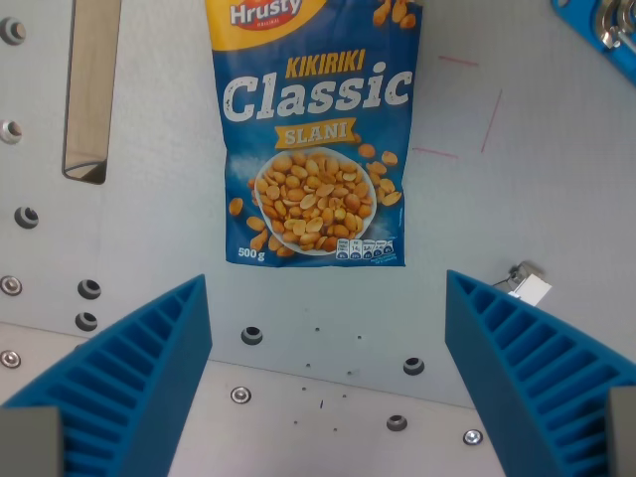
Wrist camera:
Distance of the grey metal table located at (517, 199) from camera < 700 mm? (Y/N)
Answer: Y.
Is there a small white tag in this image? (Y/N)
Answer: Y.
